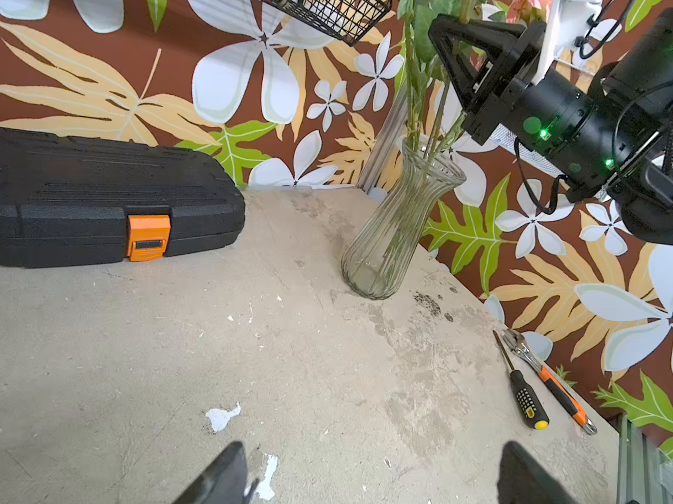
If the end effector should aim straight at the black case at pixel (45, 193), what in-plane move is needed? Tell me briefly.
That's 0.292m left and 0.012m up.
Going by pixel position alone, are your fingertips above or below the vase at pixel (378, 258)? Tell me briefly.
The fingertips appear below the vase at pixel (378, 258) in the picture.
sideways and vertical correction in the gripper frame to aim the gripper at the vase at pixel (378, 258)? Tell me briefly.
Move 0.006m right and 0.117m down.
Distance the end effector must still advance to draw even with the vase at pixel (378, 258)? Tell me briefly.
That'd be 0.387m.
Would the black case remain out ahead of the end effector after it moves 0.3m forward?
no
